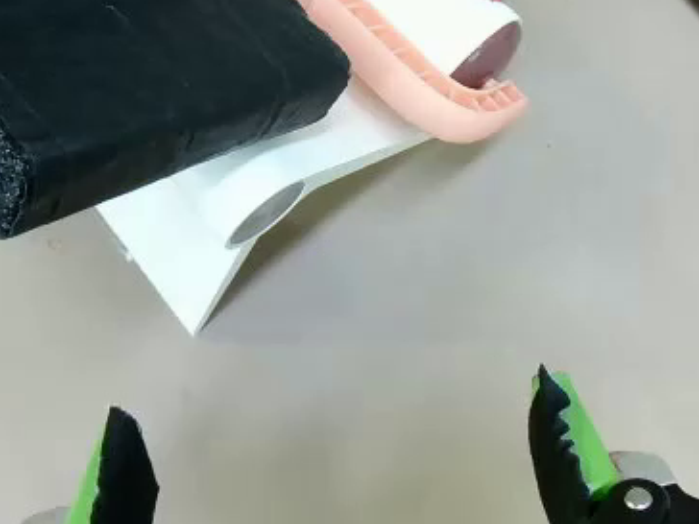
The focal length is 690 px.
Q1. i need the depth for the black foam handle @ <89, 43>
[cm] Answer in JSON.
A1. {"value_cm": 10.6}

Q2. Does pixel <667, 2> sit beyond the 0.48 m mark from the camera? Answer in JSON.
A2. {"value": false}

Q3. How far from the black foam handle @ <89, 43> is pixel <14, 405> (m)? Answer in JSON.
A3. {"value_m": 0.194}

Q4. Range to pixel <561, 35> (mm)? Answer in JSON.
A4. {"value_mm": 244}

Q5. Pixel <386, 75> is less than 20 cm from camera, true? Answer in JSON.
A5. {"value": true}

